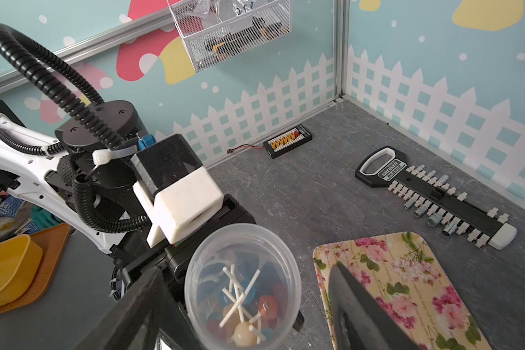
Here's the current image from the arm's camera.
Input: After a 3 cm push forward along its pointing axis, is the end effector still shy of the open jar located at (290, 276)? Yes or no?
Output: No.
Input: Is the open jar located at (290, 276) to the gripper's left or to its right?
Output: right
